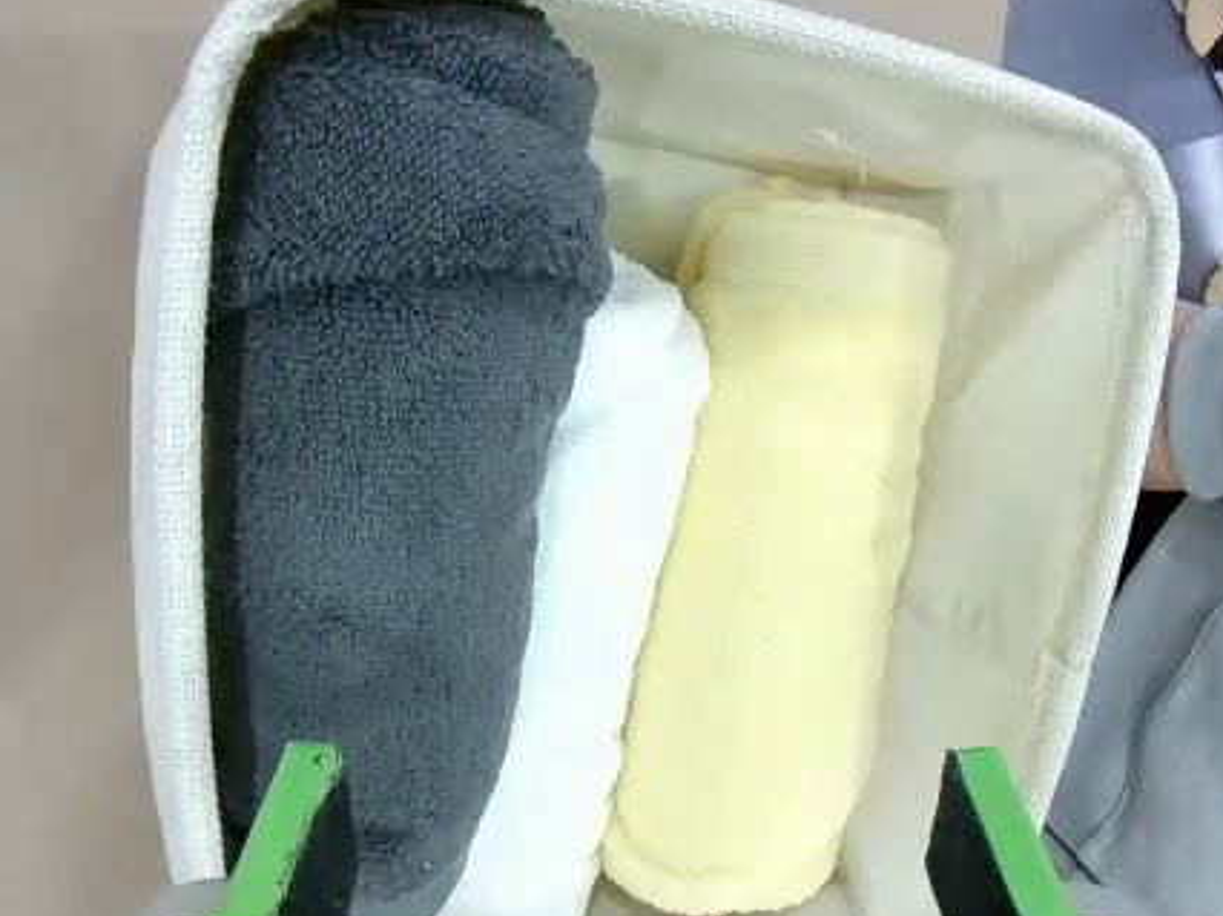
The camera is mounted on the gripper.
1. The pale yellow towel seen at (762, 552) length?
about 8.0 in
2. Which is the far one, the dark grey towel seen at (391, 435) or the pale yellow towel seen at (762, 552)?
the pale yellow towel
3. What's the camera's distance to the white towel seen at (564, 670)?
about 10.2 in
